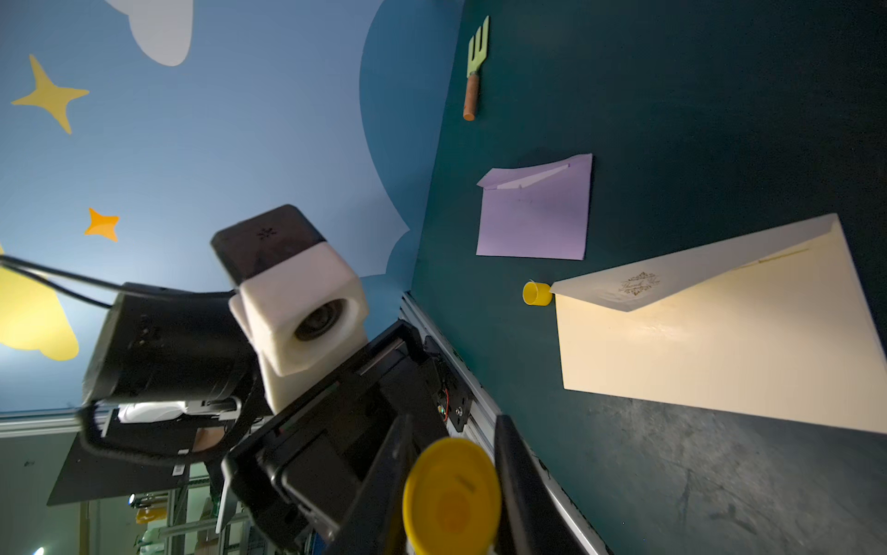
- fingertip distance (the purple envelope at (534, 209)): 14.1 inches
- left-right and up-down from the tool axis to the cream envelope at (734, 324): right: 7.8 inches and down: 1.9 inches
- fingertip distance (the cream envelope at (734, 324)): 9.2 inches
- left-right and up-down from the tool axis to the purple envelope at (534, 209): right: 4.5 inches and down: 1.6 inches
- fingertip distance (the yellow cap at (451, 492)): 0.9 inches
